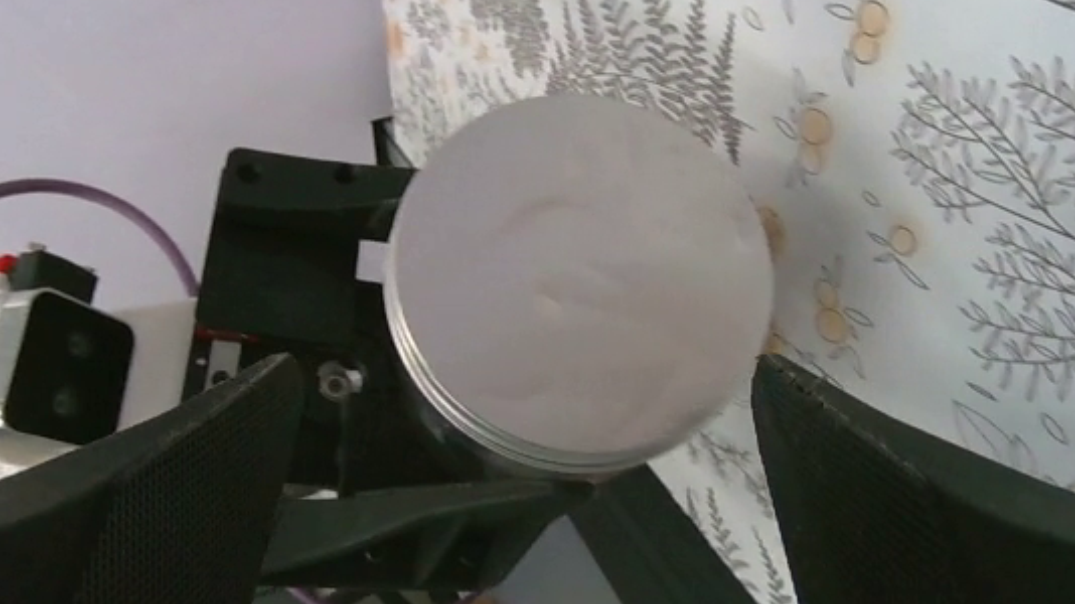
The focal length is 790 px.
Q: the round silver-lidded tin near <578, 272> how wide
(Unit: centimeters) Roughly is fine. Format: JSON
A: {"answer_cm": 8}
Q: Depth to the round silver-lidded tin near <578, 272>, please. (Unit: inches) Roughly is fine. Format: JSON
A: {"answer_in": 7}
